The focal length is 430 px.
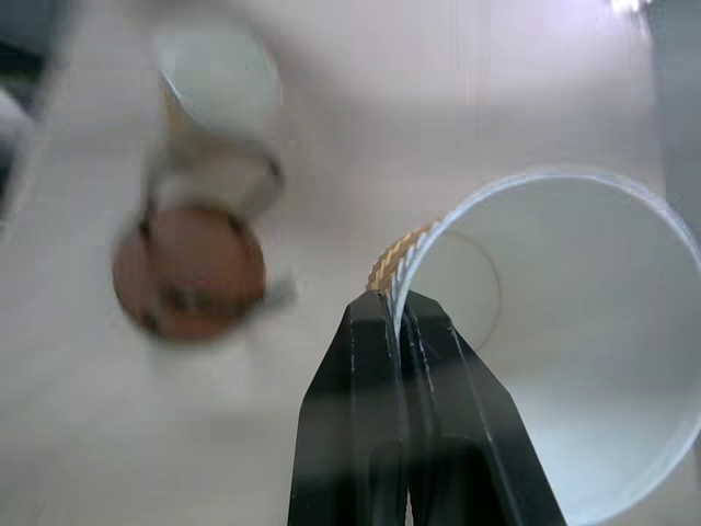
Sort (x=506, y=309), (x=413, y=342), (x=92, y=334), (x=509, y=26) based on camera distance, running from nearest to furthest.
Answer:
1. (x=413, y=342)
2. (x=506, y=309)
3. (x=92, y=334)
4. (x=509, y=26)

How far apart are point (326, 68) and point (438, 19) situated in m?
0.184

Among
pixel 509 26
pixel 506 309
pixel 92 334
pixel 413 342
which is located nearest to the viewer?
pixel 413 342

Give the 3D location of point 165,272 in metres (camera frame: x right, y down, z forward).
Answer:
(-0.124, 0.007, 0.299)

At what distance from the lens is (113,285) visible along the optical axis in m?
0.286

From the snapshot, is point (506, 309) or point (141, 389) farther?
point (141, 389)

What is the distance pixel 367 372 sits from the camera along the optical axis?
65mm

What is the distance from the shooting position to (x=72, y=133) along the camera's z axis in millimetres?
299

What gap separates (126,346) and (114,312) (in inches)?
0.94

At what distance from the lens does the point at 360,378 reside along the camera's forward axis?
0.064m

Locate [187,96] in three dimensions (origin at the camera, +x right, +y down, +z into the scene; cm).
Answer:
(-9.3, -9.8, 25.5)

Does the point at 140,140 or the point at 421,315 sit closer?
the point at 421,315

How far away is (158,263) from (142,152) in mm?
85

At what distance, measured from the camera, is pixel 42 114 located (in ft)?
0.961

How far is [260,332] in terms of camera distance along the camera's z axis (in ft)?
1.068

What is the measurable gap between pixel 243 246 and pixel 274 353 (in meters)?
0.085

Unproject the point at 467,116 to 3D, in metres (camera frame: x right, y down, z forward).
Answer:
(0.140, -0.167, 0.493)

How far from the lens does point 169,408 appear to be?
28.9 cm

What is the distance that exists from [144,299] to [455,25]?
46.6 cm

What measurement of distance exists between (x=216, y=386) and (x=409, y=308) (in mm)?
262

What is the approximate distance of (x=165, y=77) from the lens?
0.252 m

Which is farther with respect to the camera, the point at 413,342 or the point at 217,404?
the point at 217,404

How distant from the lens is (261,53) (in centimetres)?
27.9
